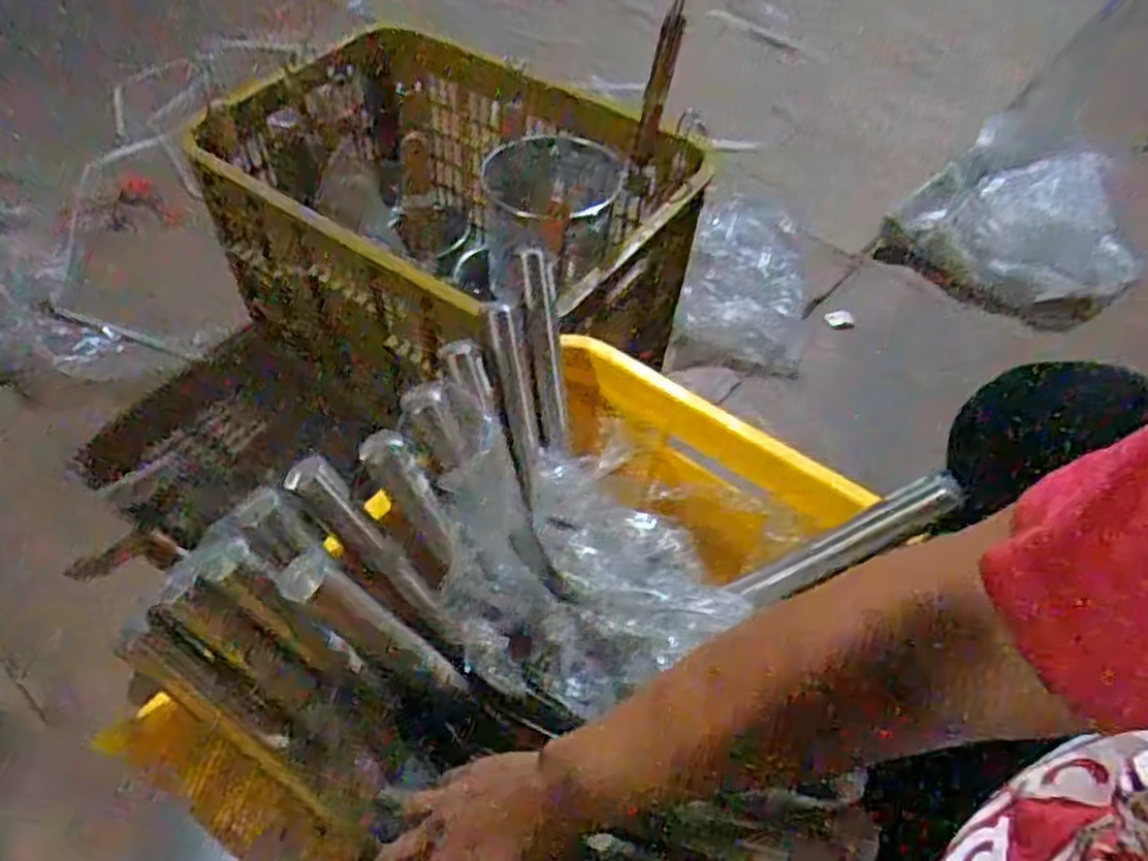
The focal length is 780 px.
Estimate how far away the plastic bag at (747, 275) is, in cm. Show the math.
Endpoints: (738, 195), (739, 371)
Physical size ≈ 26.7 cm
Size in the image = √((739 - 738)² + (371 - 195)²) = 176 px
Depth = focal length · physical size / size in the image = 780 · 26.7 / 176 = 118.3 cm
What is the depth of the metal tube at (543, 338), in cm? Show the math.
Endpoints: (534, 247), (552, 448)
Physical size ≈ 16.4 cm
Size in the image = √((552 - 534)² + (448 - 247)²) = 202 px
Depth = focal length · physical size / size in the image = 780 · 16.4 / 202 = 63.3 cm
